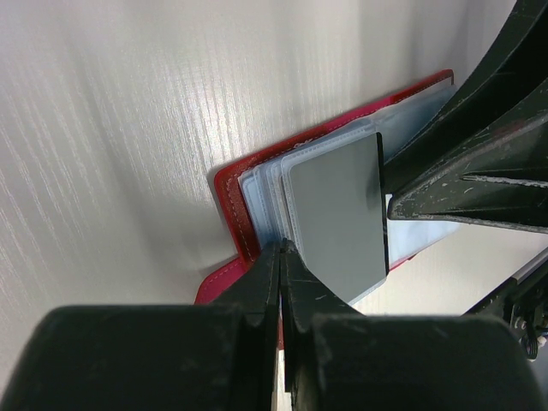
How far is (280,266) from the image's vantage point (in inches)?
4.35

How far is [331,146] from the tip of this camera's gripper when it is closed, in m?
0.051

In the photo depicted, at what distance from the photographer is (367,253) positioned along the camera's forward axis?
0.179 meters

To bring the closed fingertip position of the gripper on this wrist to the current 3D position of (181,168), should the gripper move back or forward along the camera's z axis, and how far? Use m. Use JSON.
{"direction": "back", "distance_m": 0.024}

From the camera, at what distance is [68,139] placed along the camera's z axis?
0.340 ft

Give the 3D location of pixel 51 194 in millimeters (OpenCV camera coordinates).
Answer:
(-72, -4, 105)

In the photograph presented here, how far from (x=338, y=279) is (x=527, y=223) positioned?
9.1cm

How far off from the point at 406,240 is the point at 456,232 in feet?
0.273

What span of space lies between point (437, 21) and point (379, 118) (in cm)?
6.9

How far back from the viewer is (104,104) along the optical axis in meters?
0.106

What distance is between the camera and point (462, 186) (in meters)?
0.149

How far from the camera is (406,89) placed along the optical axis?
7.05 inches

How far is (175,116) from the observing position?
11.9 centimetres

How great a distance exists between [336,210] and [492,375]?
13.0cm

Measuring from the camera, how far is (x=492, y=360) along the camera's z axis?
0.100ft

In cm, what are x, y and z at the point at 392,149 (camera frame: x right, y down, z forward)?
(5.9, -2.9, 17.2)

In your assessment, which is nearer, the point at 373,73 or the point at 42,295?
the point at 42,295

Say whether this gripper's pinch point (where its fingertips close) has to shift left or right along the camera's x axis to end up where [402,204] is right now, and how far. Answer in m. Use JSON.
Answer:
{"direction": "right", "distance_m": 0.056}

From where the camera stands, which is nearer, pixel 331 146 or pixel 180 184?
pixel 180 184

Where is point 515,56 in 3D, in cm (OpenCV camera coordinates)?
(10.6, -6.6, 14.7)

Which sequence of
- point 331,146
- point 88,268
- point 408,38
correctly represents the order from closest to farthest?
point 88,268, point 331,146, point 408,38

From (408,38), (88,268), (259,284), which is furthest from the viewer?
(408,38)

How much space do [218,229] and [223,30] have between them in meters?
0.077

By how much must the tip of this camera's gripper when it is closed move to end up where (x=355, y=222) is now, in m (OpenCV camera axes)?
(0.038, -0.011, 0.019)

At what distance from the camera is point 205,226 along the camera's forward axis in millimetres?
137

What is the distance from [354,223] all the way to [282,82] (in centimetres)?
7.6

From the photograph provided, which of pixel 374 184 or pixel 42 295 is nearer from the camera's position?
pixel 42 295
